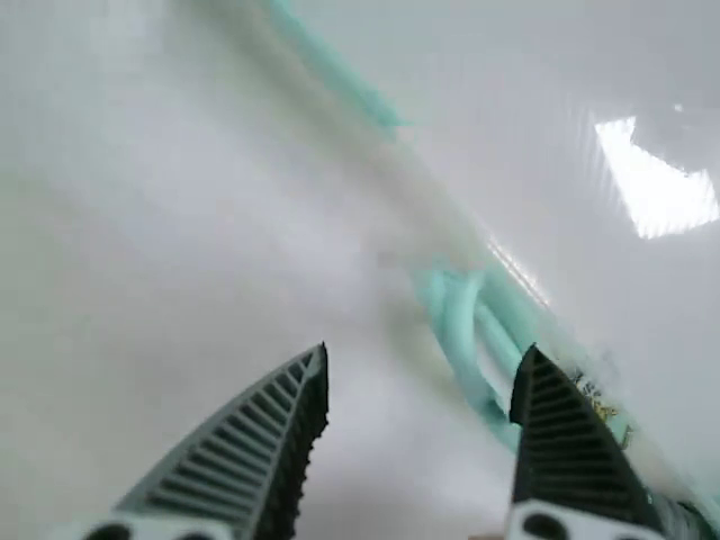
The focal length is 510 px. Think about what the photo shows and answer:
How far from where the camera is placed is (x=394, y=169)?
0.132 m

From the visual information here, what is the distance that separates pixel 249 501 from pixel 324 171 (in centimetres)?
8.1

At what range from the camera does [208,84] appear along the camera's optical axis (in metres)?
0.125

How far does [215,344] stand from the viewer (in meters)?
0.149

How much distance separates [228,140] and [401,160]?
0.044 metres

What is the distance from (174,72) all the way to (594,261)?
0.121 m

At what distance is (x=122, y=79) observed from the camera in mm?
125

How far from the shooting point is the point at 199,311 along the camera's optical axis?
146mm

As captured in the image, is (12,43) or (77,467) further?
(77,467)

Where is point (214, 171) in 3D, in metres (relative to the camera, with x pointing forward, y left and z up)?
(0.133, 0.038, 0.026)

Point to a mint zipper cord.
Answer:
(461, 339)

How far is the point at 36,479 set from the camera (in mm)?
166

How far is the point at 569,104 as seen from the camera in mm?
128

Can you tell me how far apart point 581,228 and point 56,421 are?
167mm

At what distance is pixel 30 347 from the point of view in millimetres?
148

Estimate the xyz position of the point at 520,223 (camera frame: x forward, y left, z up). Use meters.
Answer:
(0.138, -0.043, 0.013)
